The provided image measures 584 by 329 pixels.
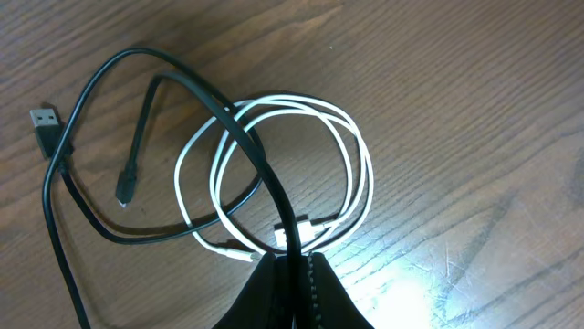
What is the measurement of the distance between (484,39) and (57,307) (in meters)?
0.356

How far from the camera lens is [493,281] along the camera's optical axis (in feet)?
0.705

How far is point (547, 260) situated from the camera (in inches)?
8.51

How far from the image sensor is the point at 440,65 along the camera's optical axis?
211 mm

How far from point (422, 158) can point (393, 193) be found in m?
0.033

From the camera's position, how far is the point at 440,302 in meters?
0.214

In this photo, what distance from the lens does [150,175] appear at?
0.205 metres

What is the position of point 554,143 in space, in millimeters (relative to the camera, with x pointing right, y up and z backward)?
(191, 15, -215)

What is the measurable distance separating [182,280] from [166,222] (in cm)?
4.2

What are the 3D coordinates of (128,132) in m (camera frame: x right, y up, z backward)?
(-0.115, 0.023, -0.204)

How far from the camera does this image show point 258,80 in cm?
20.7

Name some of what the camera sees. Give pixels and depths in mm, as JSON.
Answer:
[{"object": "small plug", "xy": [123, 190], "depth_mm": 203}]

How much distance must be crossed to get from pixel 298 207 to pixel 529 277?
0.178 m

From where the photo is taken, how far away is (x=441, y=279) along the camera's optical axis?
0.700 feet

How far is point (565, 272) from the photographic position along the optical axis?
0.217m
